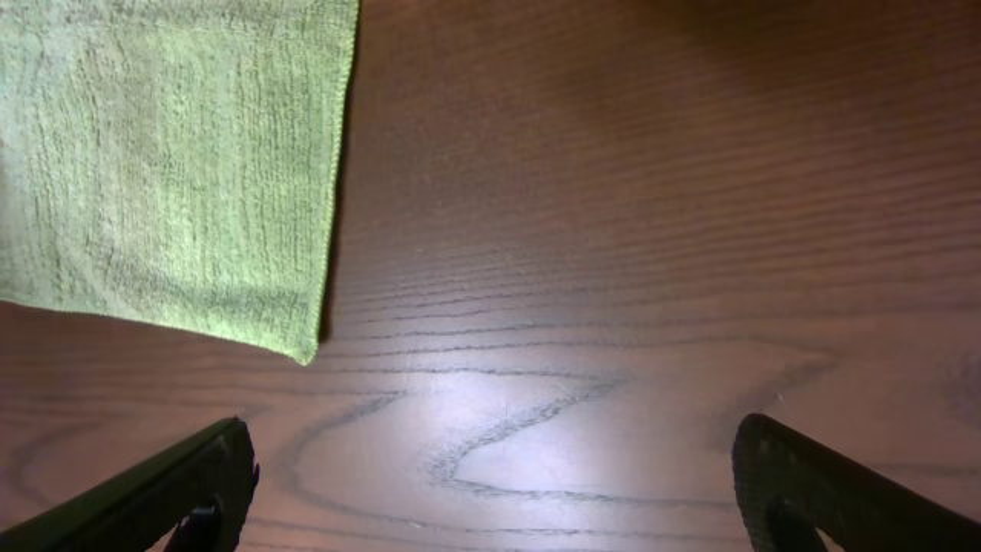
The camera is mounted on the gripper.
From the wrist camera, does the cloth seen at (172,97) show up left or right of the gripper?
left
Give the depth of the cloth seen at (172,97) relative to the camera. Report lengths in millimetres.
244 millimeters
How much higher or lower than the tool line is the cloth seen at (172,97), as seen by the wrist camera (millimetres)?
49 millimeters up
